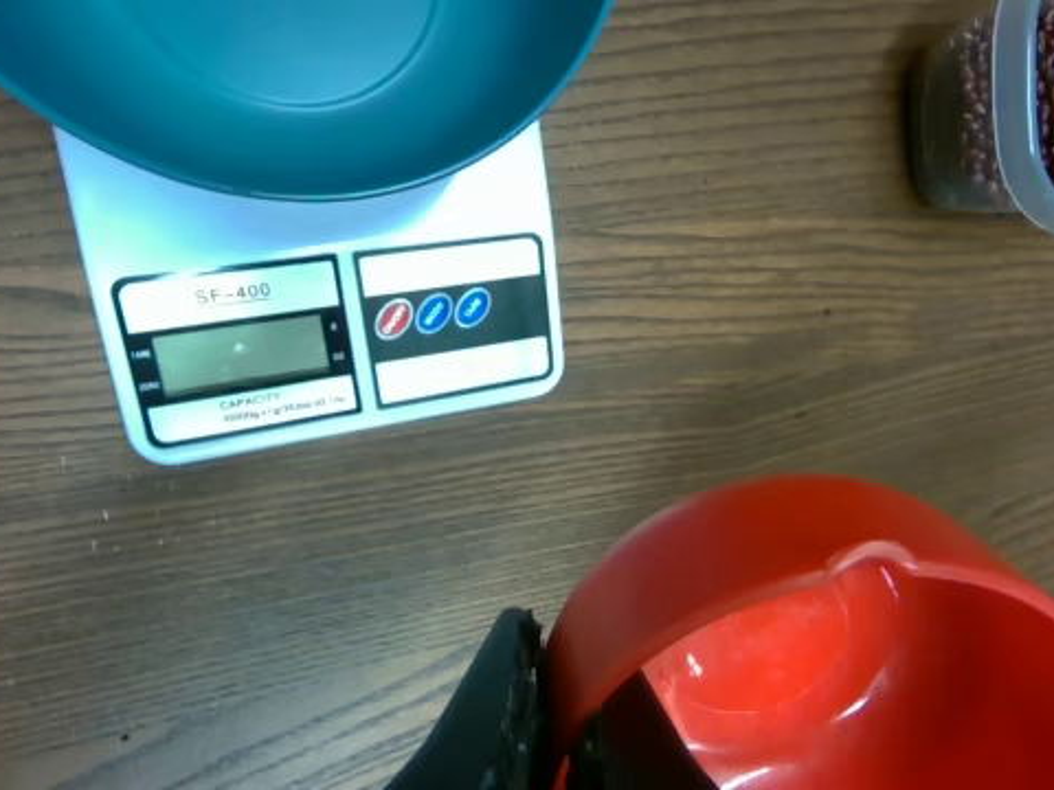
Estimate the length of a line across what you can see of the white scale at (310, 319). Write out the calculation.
Physical size ≈ 15.0 cm
Opposite edges: (93, 301), (553, 244)
Apparent size = √((553 − 93)² + (301 − 244)²) = 464 px
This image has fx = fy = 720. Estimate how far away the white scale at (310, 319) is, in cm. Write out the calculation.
Distance from the camera = focal length × physical size ÷ apparent size = 720 × 15.0 ÷ 464 = 23.3 cm
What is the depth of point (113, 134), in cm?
15.5
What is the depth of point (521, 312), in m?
0.267
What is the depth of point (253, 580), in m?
0.260
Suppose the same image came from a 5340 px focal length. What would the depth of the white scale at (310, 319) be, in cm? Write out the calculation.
Distance from the camera = focal length × physical size ÷ apparent size = 5340 × 15.0 ÷ 464 = 172.6 cm
